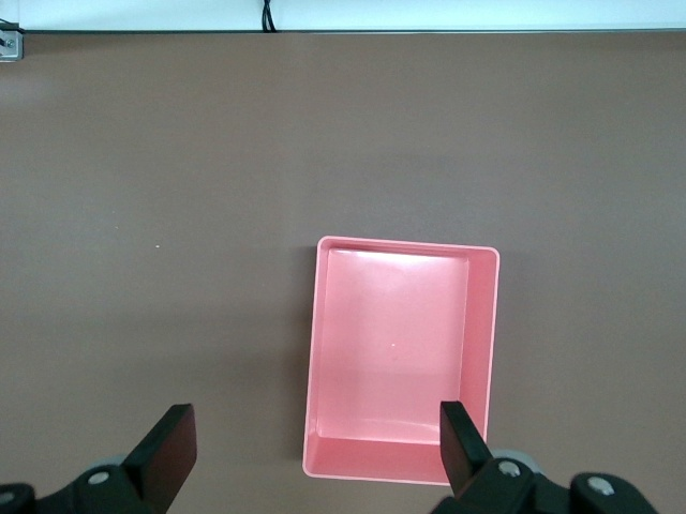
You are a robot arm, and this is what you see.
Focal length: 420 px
**distance camera the spot at x=311, y=123
(in cm)**
Estimated at 64.0 cm.

**Let me know the depth of the spot at x=568, y=261. (in cm)**
About 64.1 cm.

**distance from camera to the spot at x=458, y=130? (in cm)**
About 63.9 cm from the camera.

**i need the depth for the spot at x=622, y=199
(in cm)**
63.9 cm or so.

**How far is the spot at x=458, y=130 from the spot at x=311, y=123? (in cm)**
My estimate is 22.7 cm.

**i need the depth for the spot at x=500, y=426
(in cm)**
Estimated at 64.4 cm.

**Quick one: depth of the spot at x=32, y=342? (in cm)**
I'd estimate 64.6 cm.

**Estimate depth: the spot at x=300, y=281. (in cm)**
Depth: 64.3 cm.

